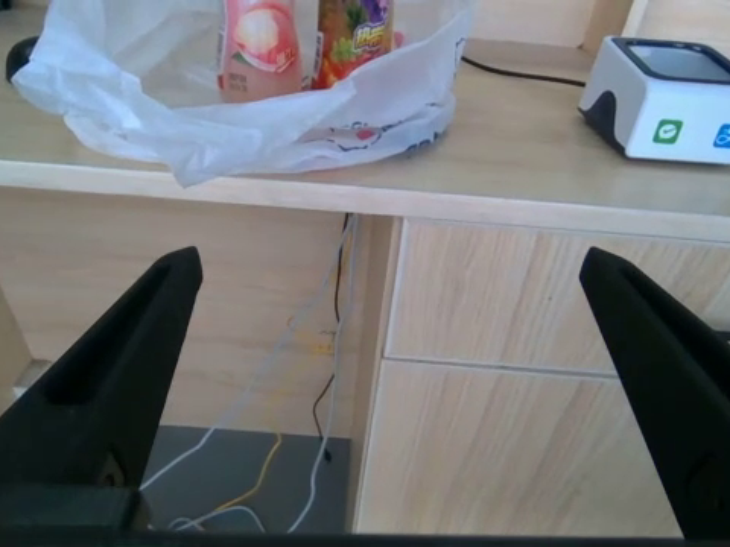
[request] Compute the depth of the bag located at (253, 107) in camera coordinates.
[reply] The depth is 30.7 cm.
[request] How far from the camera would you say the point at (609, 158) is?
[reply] Roughly 39.9 cm.
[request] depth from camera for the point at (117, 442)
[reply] The point at (117, 442) sits about 8.3 cm away.
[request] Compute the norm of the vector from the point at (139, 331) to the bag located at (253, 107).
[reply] 24.2 cm or so.
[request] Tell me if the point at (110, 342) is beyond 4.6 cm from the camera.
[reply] yes
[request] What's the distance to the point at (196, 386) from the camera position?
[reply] Estimated at 122.4 cm.
